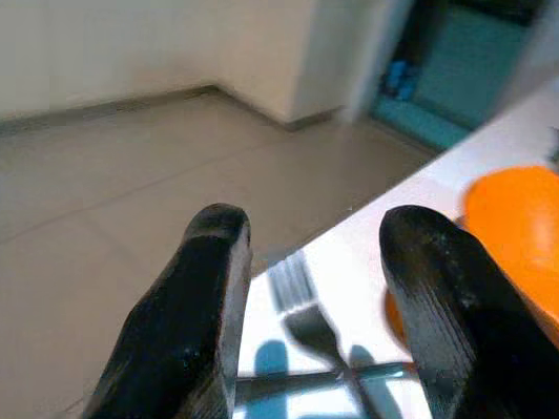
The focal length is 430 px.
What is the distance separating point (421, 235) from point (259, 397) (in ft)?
0.479

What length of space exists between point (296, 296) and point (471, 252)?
0.603ft

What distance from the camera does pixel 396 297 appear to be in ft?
0.313

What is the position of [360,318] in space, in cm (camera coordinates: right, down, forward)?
(4.8, 6.3, 25.0)

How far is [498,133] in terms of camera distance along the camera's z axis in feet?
1.816

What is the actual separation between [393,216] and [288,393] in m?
0.138

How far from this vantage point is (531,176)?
1.051 feet

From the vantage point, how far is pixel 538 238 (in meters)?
0.309

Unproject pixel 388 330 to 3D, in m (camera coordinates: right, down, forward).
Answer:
(0.063, 0.069, 0.246)

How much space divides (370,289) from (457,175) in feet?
0.716

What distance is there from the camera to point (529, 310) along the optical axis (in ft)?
0.208

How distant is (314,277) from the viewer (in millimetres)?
269

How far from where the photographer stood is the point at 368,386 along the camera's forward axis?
0.701ft

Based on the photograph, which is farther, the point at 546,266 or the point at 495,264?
the point at 546,266

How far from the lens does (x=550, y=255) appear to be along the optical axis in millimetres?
308

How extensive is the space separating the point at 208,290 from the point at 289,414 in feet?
0.494

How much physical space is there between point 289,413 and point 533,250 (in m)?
0.221

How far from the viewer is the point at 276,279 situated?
0.260 metres

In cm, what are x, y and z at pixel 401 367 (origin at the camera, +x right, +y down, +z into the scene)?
(6.5, 8.3, 22.7)

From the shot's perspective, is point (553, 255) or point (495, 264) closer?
point (495, 264)
